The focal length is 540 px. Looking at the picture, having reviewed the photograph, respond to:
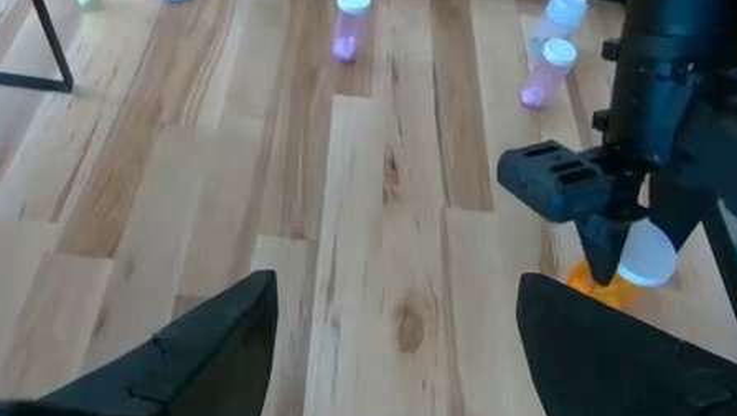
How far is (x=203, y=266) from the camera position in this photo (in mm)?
353

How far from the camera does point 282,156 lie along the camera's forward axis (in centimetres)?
41.0

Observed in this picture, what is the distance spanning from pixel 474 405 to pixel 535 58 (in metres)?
0.341

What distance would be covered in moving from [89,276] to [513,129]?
348 mm

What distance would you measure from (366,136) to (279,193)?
0.297 feet

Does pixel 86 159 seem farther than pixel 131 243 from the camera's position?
Yes

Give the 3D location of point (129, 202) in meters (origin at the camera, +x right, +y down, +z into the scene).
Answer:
(-0.166, -0.004, 0.367)

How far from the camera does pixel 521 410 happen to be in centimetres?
34.0

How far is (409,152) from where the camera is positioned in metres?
0.432

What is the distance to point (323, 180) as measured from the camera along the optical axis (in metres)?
0.405

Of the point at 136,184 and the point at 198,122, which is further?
the point at 198,122

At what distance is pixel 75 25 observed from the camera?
44.6 centimetres

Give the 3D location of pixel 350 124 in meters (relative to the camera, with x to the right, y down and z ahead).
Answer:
(-0.015, -0.068, 0.438)

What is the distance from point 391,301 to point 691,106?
20.8 cm

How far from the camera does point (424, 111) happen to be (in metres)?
0.459

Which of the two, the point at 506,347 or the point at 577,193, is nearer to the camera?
the point at 577,193

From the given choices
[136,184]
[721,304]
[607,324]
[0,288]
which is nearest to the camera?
[607,324]

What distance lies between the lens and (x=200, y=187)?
38.3cm

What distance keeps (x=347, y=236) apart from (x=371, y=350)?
0.272 feet

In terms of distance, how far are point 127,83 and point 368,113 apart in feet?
0.642

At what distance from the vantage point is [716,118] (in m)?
0.240

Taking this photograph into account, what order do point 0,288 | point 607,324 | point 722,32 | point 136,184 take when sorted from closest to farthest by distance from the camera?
point 607,324, point 722,32, point 0,288, point 136,184

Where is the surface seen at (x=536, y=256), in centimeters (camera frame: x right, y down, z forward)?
(12.5, 3.6, 40.0)
